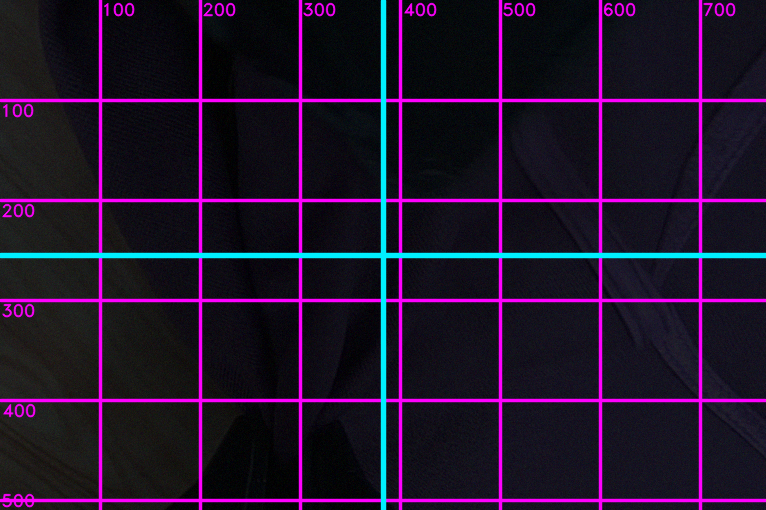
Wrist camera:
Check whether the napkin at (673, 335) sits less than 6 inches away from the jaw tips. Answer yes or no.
Yes.
